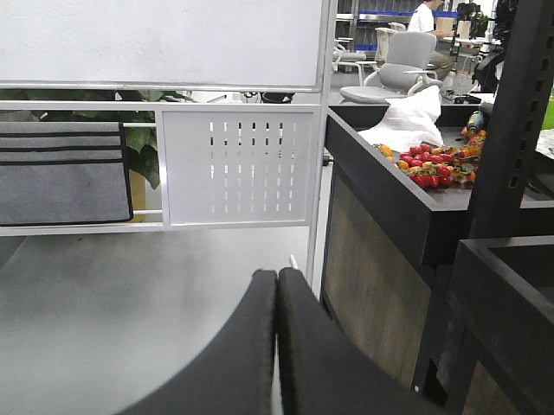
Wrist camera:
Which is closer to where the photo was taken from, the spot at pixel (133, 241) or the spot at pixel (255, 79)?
The spot at pixel (255, 79).

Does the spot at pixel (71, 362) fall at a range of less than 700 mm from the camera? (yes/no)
No.

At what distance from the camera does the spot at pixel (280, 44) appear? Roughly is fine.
1120 mm.

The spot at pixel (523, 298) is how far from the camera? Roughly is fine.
464 mm.

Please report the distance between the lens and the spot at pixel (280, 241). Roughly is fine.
2053 mm.

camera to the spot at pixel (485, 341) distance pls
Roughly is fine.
533 mm.

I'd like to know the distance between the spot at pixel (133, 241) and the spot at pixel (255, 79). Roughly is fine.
1169 mm.

